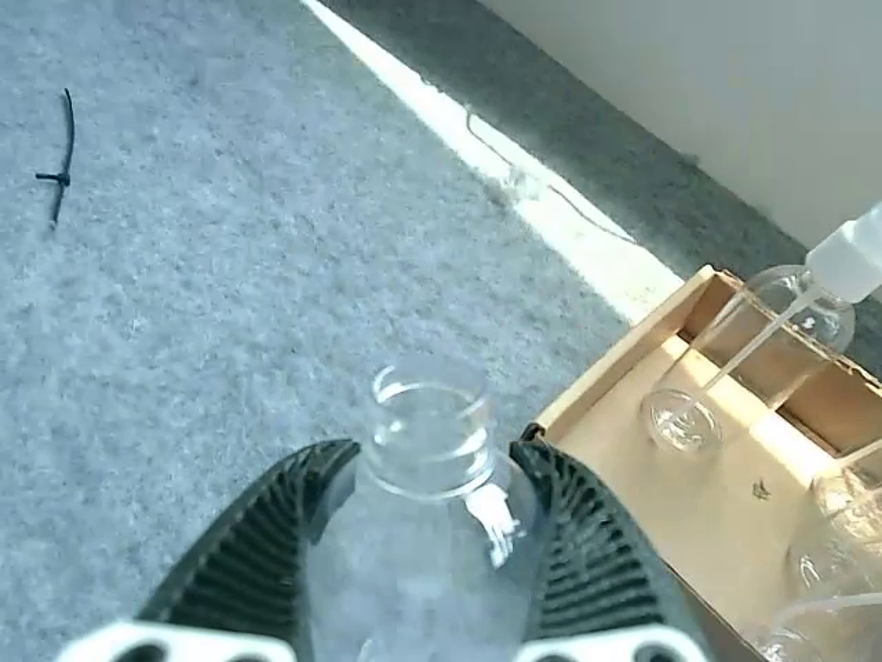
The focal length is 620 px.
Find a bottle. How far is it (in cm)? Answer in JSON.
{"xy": [423, 552], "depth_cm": 10.4}
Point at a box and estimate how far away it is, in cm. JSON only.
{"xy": [718, 516], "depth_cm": 26.3}
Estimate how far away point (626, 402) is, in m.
0.291
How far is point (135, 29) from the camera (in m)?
0.391
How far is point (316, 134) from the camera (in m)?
0.369
